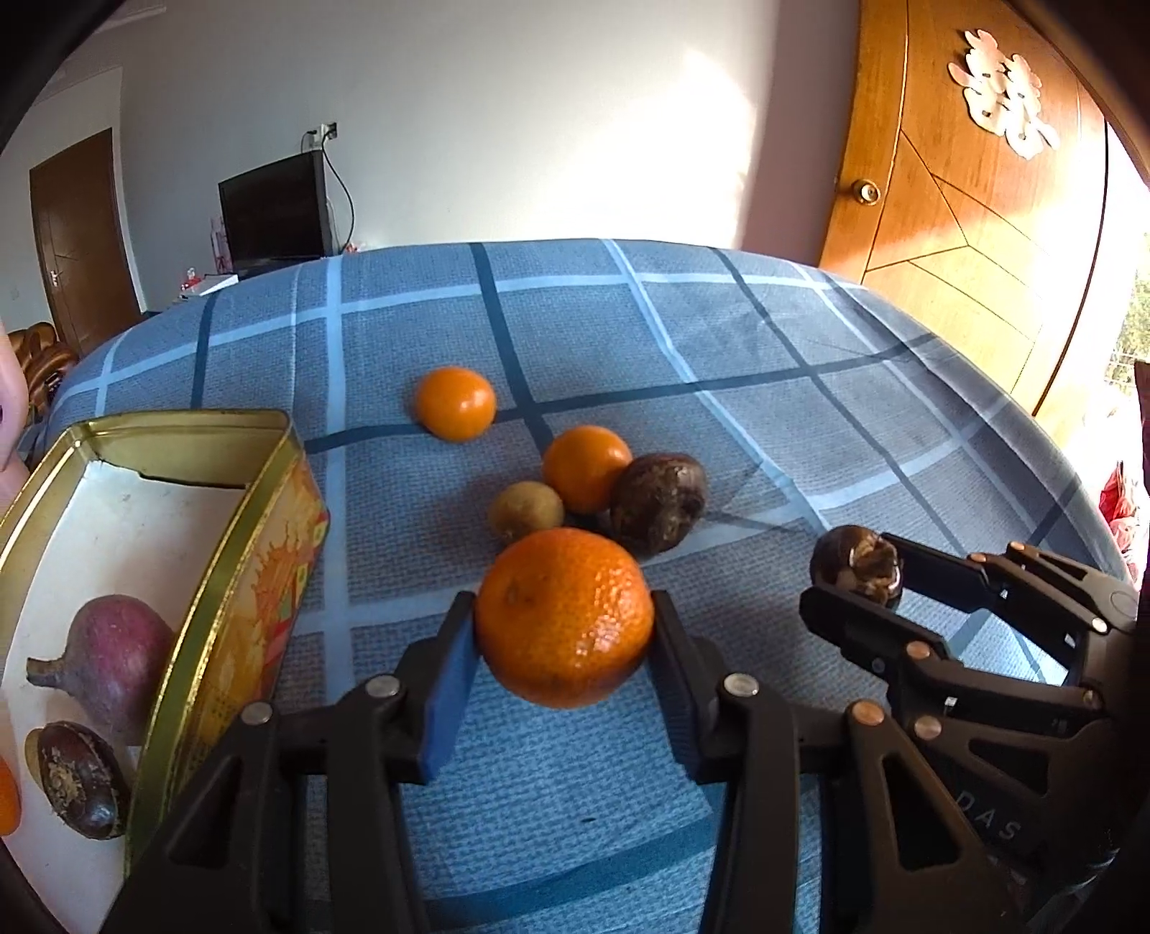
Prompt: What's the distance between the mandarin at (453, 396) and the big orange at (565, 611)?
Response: ~13.4 centimetres.

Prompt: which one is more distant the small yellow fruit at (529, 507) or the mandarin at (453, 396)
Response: The mandarin.

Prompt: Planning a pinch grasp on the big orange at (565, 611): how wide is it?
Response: ~4.2 centimetres.

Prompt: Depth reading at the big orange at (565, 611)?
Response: ~9.3 centimetres.

